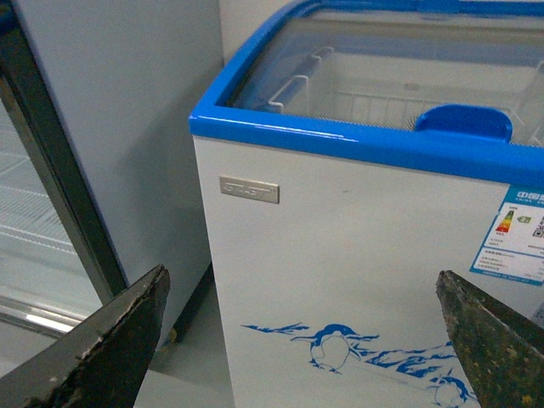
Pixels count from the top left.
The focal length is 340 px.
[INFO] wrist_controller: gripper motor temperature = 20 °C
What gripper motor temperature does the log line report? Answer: 20 °C
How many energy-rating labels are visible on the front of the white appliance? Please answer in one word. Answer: One
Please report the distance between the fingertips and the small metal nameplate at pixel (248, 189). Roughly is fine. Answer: around 11 in
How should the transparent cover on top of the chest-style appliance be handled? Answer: Gently, without striking or forcing it.
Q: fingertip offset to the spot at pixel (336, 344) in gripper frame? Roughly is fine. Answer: right 3 in, down 14 in, forward 10 in
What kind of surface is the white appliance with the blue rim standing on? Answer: It is standing on a plain grey floor.
